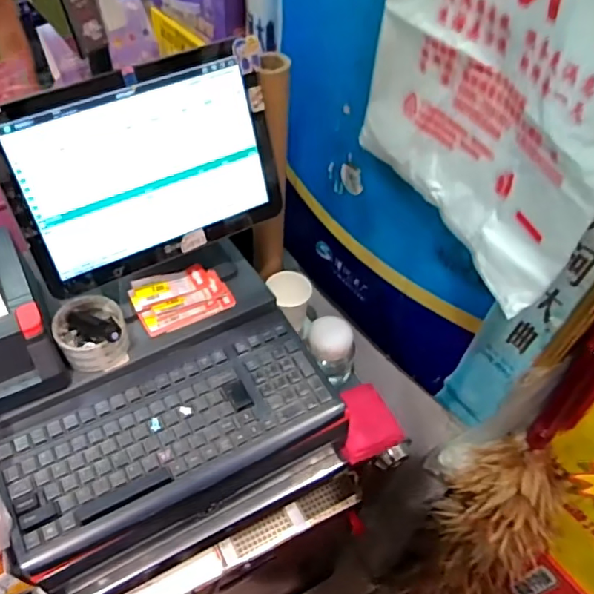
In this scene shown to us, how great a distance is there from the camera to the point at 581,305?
1.791ft

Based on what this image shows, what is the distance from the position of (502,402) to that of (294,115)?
18.73 inches

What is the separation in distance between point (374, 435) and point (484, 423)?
14.1 centimetres

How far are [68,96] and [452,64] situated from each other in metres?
0.366

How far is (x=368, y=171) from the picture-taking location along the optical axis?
2.292 ft

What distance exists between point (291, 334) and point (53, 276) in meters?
0.291

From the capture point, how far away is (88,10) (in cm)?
43.5

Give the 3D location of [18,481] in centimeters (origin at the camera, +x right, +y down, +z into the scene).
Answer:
(-29.9, 19.8, 52.0)

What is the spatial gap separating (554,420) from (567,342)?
11.9 centimetres

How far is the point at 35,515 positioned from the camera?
50.0 centimetres

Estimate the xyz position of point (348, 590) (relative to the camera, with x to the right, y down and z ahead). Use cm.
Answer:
(13.0, 76.5, 134.7)

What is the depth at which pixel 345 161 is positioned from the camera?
725mm

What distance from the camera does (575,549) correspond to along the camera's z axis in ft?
2.471

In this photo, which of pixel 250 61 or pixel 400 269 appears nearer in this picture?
pixel 250 61

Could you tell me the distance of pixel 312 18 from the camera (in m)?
0.674

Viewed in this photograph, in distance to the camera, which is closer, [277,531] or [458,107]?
[458,107]

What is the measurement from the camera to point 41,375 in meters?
0.555

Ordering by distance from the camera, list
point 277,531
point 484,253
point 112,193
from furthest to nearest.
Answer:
1. point 277,531
2. point 112,193
3. point 484,253

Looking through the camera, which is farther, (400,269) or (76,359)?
(400,269)

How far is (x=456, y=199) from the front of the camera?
21.60 inches

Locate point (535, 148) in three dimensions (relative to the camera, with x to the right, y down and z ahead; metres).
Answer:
(0.183, -0.114, 0.447)

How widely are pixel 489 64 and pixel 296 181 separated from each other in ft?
1.313

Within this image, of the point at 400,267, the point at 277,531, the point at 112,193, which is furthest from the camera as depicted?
the point at 277,531
